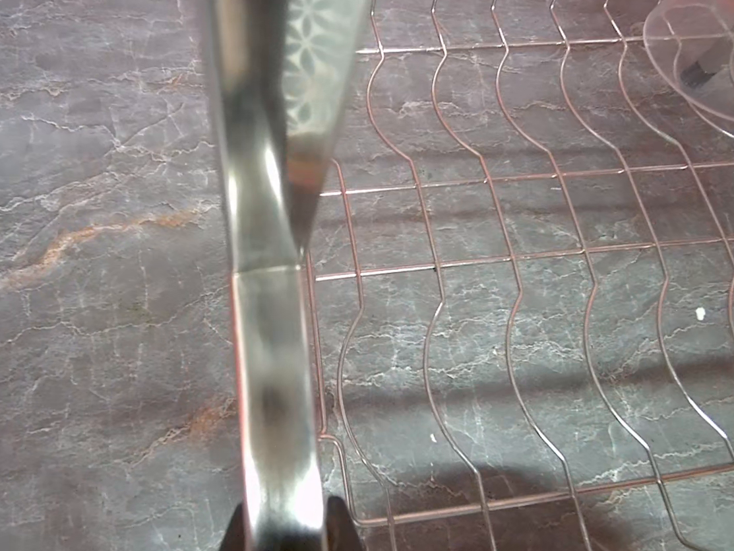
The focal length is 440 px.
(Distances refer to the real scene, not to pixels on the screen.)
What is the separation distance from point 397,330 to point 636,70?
0.824ft

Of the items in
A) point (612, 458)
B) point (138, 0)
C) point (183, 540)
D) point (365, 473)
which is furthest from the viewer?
point (138, 0)

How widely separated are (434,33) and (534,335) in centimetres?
19.7

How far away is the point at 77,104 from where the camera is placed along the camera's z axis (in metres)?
0.236

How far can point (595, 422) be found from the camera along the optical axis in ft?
0.809

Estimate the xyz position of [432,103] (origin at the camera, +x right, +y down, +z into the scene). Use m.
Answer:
(0.039, -0.101, 0.292)

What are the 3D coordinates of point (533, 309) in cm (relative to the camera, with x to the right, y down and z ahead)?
(8.7, 1.7, 26.0)

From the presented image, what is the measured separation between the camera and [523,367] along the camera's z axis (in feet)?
0.812

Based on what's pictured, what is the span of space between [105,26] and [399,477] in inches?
11.81

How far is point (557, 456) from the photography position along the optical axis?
23.6 cm

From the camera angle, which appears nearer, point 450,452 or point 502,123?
point 450,452

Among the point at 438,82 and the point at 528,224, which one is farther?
the point at 438,82

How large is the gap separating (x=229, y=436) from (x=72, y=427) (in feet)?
0.236

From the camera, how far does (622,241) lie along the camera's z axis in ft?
0.948

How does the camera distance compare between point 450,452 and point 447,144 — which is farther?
point 447,144

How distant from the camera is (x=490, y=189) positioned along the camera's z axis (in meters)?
0.280

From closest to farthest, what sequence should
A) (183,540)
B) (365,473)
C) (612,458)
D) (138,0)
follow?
1. (183,540)
2. (365,473)
3. (612,458)
4. (138,0)

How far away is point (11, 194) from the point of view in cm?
21.0

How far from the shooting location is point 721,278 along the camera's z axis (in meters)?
0.296

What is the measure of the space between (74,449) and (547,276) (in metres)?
0.255

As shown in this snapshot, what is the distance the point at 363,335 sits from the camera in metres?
0.232

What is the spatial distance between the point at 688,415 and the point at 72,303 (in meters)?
0.317

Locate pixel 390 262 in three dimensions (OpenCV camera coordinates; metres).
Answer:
(0.011, -0.007, 0.249)
